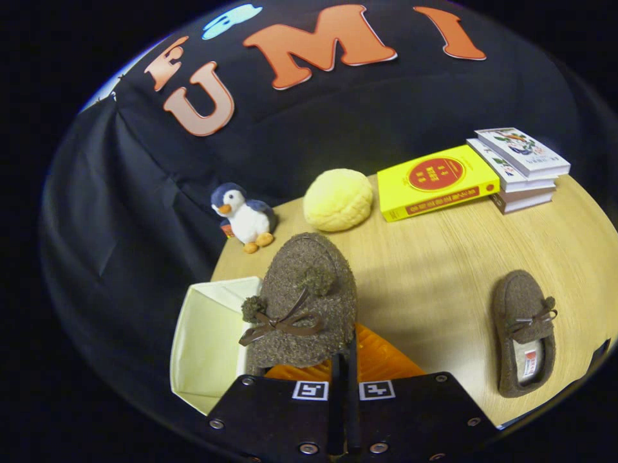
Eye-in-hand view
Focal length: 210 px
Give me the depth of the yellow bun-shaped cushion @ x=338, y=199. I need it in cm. 43.4 cm
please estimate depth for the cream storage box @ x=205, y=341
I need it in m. 0.311 m
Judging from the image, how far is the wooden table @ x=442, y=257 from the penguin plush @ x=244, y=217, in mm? 501 mm
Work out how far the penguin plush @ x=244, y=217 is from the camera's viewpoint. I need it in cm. 57.5 cm
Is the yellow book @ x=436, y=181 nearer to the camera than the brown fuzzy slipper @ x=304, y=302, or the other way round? the brown fuzzy slipper
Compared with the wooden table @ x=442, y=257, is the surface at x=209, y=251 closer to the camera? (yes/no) no
